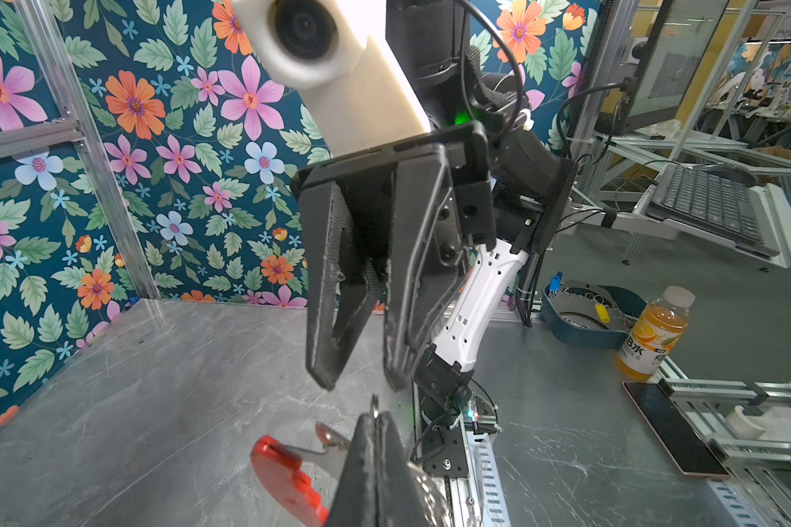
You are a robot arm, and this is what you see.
Hey, which is nearer the camera, the orange bottle or the blue bowl?
The orange bottle.
At what distance from the camera does the phone appear?
Depth: 21.8 in.
Actual length of the orange bottle, please.
I make the orange bottle about 7.9 in.
